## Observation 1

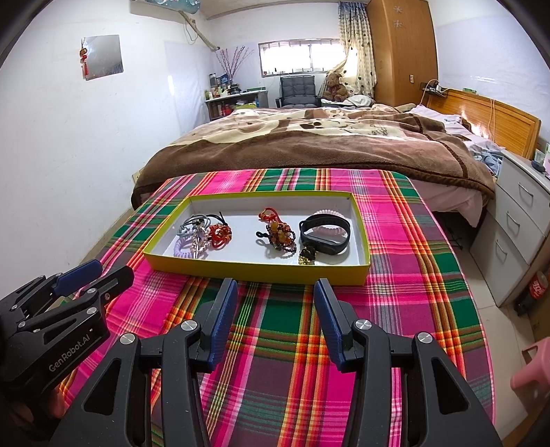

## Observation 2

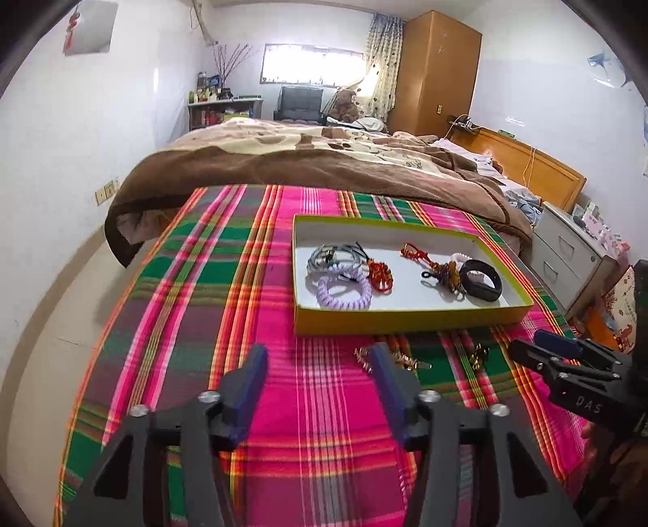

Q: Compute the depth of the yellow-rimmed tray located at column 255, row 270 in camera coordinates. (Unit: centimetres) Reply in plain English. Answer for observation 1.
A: In camera coordinates, the yellow-rimmed tray located at column 255, row 270 has a depth of 22.0 cm.
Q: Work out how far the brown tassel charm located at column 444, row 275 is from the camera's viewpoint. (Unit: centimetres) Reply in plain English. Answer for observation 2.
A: The brown tassel charm located at column 444, row 275 is at a depth of 25.7 cm.
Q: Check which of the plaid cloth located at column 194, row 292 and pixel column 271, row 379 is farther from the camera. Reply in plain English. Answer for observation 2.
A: Between the plaid cloth located at column 194, row 292 and pixel column 271, row 379, the greater distance from the camera belongs to the plaid cloth located at column 194, row 292.
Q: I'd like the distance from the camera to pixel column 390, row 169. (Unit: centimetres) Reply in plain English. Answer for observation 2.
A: Pixel column 390, row 169 is at a depth of 87.2 cm.
